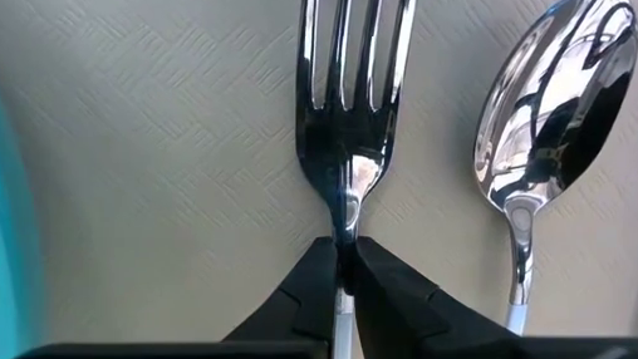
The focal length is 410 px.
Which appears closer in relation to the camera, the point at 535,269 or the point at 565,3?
the point at 565,3

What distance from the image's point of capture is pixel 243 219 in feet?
0.365

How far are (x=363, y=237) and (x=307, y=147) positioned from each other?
0.089ft

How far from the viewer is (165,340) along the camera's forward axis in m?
0.119

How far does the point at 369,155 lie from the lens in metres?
0.105

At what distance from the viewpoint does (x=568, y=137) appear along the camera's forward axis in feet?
0.328

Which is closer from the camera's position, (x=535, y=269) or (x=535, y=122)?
(x=535, y=122)

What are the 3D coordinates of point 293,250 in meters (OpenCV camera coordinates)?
(-0.007, 0.020, 0.114)

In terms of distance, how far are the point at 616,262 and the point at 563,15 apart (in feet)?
0.244

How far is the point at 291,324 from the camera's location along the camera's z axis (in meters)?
0.062

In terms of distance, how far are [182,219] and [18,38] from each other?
0.058m

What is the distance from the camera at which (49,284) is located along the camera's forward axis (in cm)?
11.2

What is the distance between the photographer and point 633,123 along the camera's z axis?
0.109 m

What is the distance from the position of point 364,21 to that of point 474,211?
0.059 meters

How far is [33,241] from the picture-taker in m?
0.105

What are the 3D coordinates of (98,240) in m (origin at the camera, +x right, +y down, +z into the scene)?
(-0.060, 0.017, 0.110)

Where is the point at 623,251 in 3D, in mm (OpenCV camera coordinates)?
(89, 21, 118)

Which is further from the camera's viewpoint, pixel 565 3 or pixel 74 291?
pixel 74 291

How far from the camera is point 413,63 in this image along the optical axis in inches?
4.07
